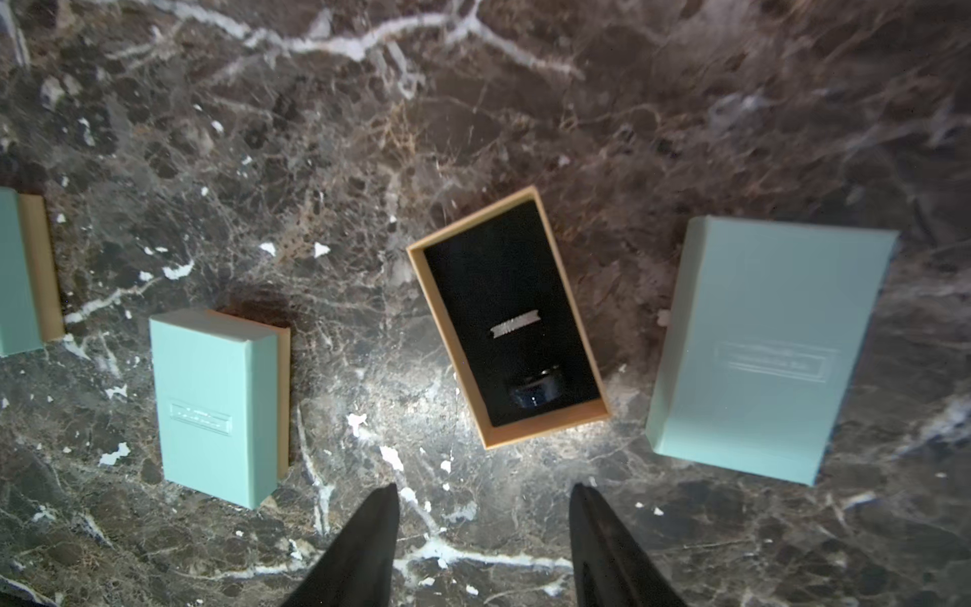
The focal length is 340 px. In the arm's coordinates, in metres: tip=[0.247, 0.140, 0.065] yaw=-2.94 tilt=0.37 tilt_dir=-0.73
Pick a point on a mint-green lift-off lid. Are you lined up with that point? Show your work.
Mint-green lift-off lid: pixel (767, 353)
Where the gripper would land: (504, 435)
Offset right in the image ≈ 0.086 m
Offset up in the image ≈ 0.036 m
Image right, in the arm's axes = (cos(yaw), sin(yaw)) = (cos(-2.94), sin(-2.94)) = (-0.980, -0.200)
Image up, in the arm's axes = (-sin(yaw), cos(yaw)) = (0.200, -0.980)
Move = offset right × image right + offset up × image up = 0.086 × (-0.980, -0.200) + 0.036 × (0.200, -0.980) = (-0.077, -0.052) m
Target = tip + move = (0.247, 0.140) + (-0.077, -0.052) = (0.170, 0.088) m
Distance to move = √((-0.077)² + (-0.052)²) = 0.093 m
Lined up (within 0.02 m)? 0.093 ≥ 0.02, so no
